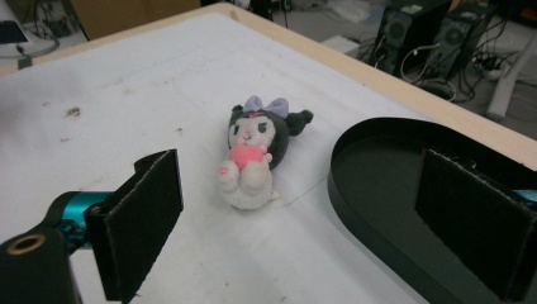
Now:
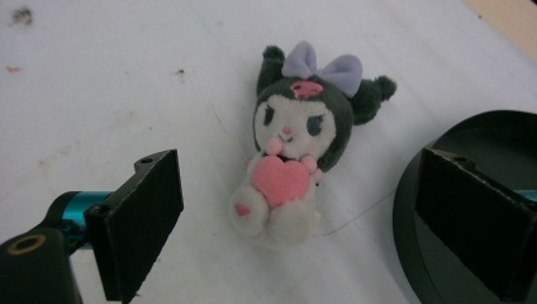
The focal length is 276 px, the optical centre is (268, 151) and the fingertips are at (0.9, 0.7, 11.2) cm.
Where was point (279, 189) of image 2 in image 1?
[244, 156]
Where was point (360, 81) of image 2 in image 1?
[289, 111]
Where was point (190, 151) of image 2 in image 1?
[187, 170]
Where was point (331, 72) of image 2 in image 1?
[271, 107]
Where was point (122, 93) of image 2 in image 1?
[140, 144]
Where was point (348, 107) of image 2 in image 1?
[283, 122]
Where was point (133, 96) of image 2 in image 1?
[148, 145]
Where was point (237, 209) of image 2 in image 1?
[219, 171]
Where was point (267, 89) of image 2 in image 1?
[235, 119]
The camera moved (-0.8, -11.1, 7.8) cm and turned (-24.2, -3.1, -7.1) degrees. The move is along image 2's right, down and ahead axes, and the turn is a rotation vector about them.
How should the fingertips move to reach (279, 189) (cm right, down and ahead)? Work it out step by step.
Same point in image 1: (244, 156)
Lens distortion: small
With the camera's turn undone = (244, 156) rotated by (24.2, 3.1, 7.1) degrees = (265, 31)
Disparity in y = 31 - 189 = -158 px
Pixels from centre = 31 - 151 = -120 px
Depth = (focal length · move down - pixels from centre · move ahead) / disparity = (276 · (-11.1) - (-120) · 7.8) / (-158) = (-3063.6 - (-936)) / (-158) = -2127.6 / (-158) = 13.5 cm
Right of the camera = (x - centre x) · depth / focal length = (279 - 268) · 13.5 / 276 = 0.5 cm
Down from the camera = (y - centre y) · depth / focal length = (189 - 151) · 13.5 / 276 = 1.9 cm
From the fingertips = (right, down, depth) - fingertips = (0.5, 1.9, 13.5) - (0.9, 0.7, 11.2) = (-0.4, 1.2, 2.3) cm
Between the fingers? no
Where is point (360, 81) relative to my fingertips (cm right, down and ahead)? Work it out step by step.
Same point in image 1: (289, 111)
Lens distortion: small
With the camera's turn undone = (289, 111) rotated by (24.2, 3.1, 7.1) degrees = (323, -20)
Disparity in y = -20 - 81 = -101 px
Pixels from centre = -20 - 151 = -171 px
Depth = (focal length · move down - pixels from centre · move ahead) / disparity = (276 · (-11.1) - (-171) · 7.8) / (-101) = (-3063.6 - (-1333.8)) / (-101) = -1729.8 / (-101) = 17.1 cm
Right of the camera = (x - centre x) · depth / focal length = (360 - 268) · 17.1 / 276 = 5.7 cm
Down from the camera = (y - centre y) · depth / focal length = (81 - 151) · 17.1 / 276 = -4.3 cm
From the fingertips = (right, down, depth) - fingertips = (5.7, -4.3, 17.1) - (0.9, 0.7, 11.2) = (4.8, -5.0, 5.9) cm
Between the fingers? no
